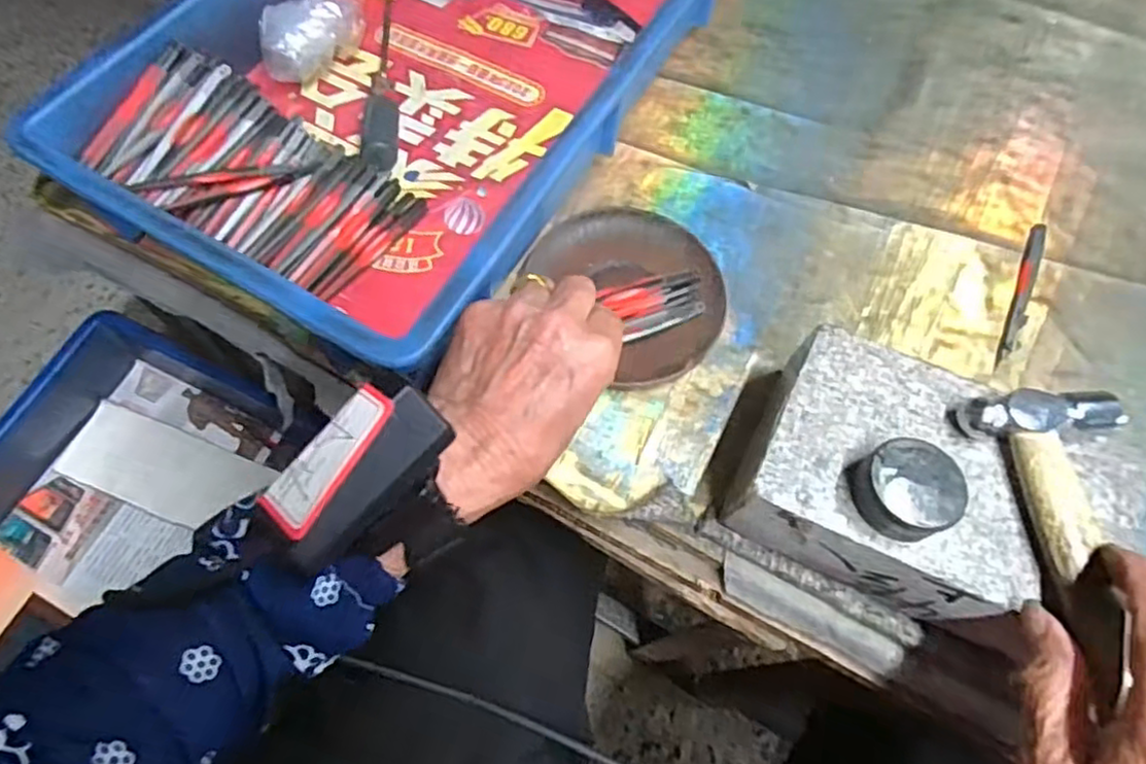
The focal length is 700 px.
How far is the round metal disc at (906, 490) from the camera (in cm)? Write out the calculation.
Edges: (848, 490), (968, 490)
Real size parallel to the image plane: about 4.9 cm
Apparent size = 968 - 848 = 120 px
Distance from the camera = focal length * real size / apparent size = 700 * 4.9 / 120 = 28.6 cm
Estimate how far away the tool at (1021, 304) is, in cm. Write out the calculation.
Edges: (1041, 222), (1004, 361)
Real size parallel to the image plane: about 8.4 cm
Apparent size = sqrt((1041 - 1004)^2 + (361 - 222)^2) = 144 px
Distance from the camera = focal length * real size / apparent size = 700 * 8.4 / 144 = 40.8 cm
